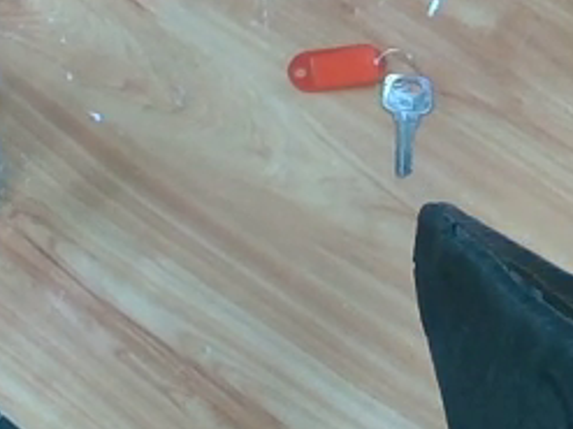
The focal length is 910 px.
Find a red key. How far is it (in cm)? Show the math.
Location: (356, 66)
Edge pixels: (288, 74), (382, 62)
Size in the image = √((382 − 288)² + (74 − 62)²) = 95 px
Physical size ≈ 4.7 cm
Distance = focal length × physical size / size in the image = 910 × 4.7 / 95 = 45.0 cm
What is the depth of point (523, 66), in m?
0.451
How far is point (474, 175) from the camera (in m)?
0.433
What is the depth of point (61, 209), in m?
0.440
